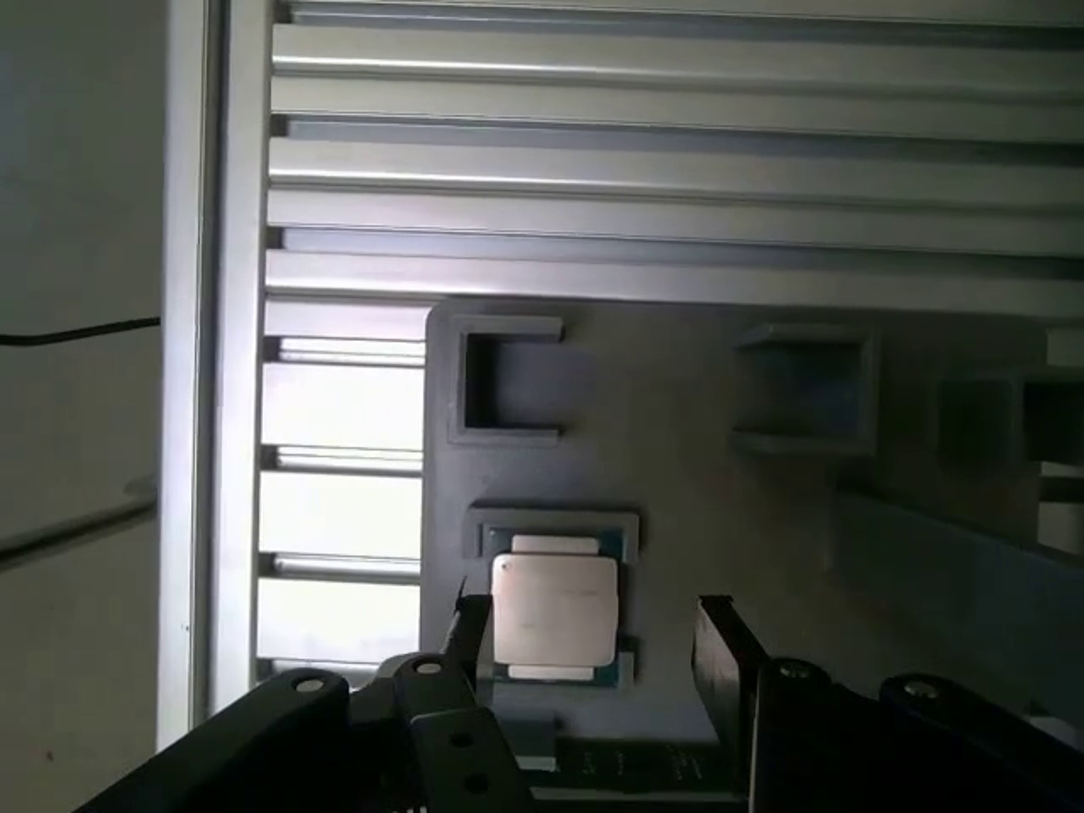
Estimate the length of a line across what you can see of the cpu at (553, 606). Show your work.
Real span ≈ 5.2 cm
Edge pixels: (551, 683), (555, 532)
Span in pixels = sqrt((555 - 551)^2 + (683 - 532)^2) = 151 px
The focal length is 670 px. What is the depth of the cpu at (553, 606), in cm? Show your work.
Distance from the camera = focal length * real span / span in pixels = 670 * 5.2 / 151 = 23.1 cm
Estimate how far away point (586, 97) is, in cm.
23.6
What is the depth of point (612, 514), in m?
0.224
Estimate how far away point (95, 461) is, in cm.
108.4
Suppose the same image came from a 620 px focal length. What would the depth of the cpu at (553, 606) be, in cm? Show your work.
Distance from the camera = focal length * real span / span in pixels = 620 * 5.2 / 151 = 21.4 cm
